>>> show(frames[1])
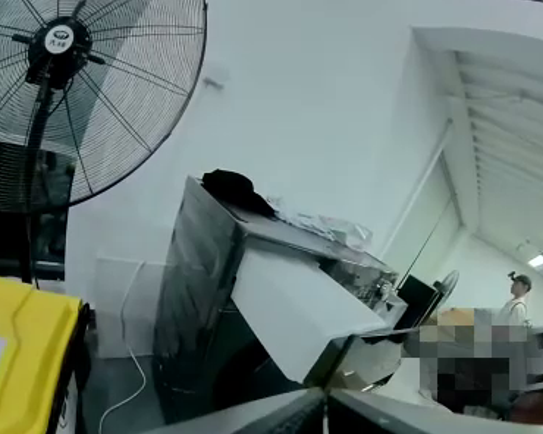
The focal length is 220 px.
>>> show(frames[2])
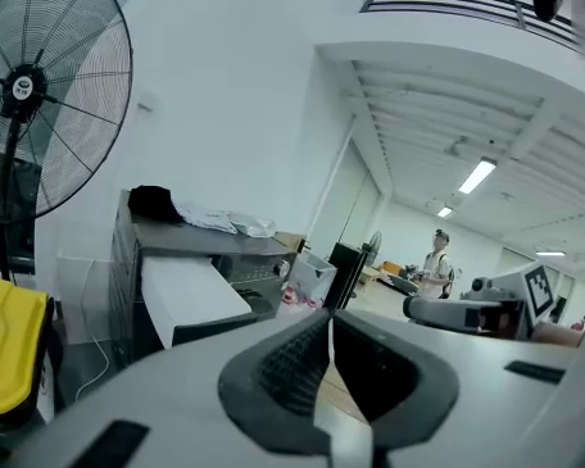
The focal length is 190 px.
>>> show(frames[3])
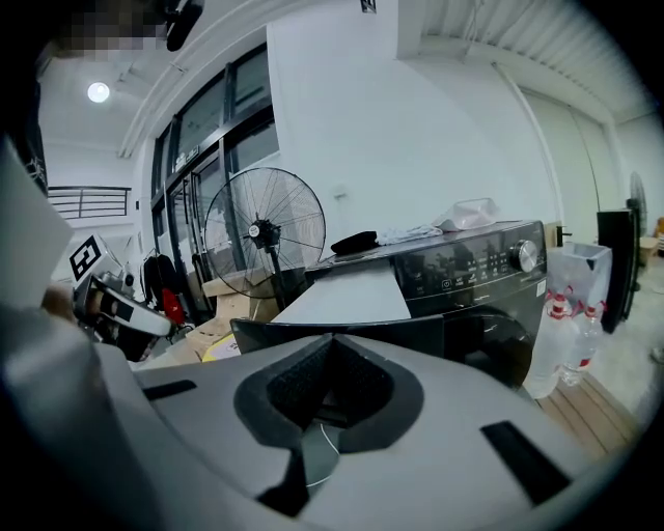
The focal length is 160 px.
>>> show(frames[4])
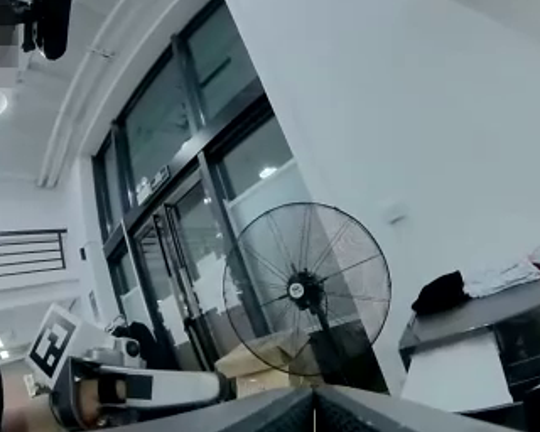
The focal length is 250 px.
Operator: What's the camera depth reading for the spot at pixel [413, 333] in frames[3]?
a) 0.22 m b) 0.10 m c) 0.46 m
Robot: b
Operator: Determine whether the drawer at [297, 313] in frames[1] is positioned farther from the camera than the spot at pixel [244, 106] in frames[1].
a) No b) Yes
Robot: a
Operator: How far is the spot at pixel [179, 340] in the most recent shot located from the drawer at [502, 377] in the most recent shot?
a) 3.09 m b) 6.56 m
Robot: a
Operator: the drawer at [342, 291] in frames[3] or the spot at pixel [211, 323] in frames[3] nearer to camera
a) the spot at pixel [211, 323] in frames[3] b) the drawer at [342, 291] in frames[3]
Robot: b
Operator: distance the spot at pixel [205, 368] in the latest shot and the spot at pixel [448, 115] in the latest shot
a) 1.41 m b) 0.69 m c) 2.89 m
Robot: c
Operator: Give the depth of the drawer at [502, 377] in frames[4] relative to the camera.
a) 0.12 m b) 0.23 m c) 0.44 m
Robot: b
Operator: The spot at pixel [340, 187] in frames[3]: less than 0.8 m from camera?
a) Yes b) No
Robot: b
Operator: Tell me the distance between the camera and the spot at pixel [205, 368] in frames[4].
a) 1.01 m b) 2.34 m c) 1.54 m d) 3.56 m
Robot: b
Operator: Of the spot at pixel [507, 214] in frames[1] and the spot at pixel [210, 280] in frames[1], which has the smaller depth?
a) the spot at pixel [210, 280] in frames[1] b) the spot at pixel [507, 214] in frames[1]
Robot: a
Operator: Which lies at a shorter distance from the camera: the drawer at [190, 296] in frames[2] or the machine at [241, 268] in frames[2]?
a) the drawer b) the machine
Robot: a
